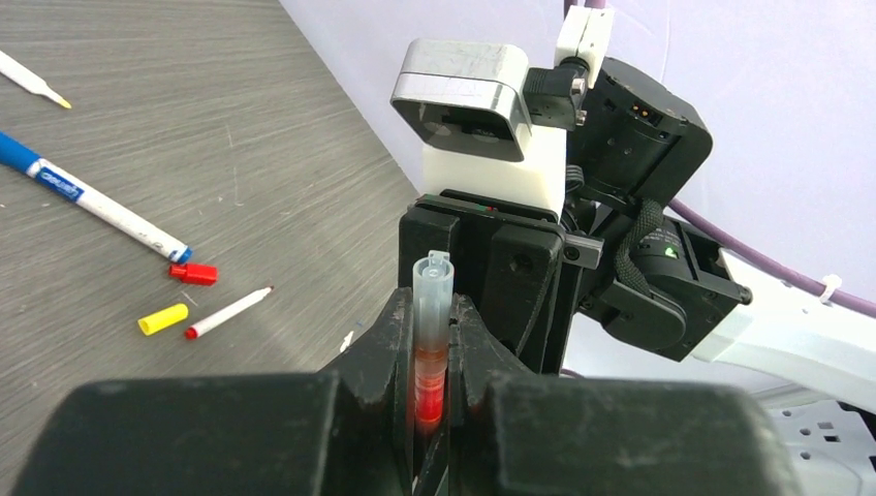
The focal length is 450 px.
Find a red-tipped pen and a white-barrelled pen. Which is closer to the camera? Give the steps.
Red-tipped pen: pixel (229, 312), depth ≈ 35.8 cm
White-barrelled pen: pixel (431, 289), depth ≈ 11.3 cm
Compare the depths: 11.3 < 35.8
Closer to the camera: white-barrelled pen
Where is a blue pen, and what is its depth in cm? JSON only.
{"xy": [92, 206], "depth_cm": 31.4}
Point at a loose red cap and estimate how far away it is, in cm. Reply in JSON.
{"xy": [195, 273], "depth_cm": 34.6}
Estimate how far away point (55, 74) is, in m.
0.34
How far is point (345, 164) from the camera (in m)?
0.57
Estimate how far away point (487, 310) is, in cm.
16.3
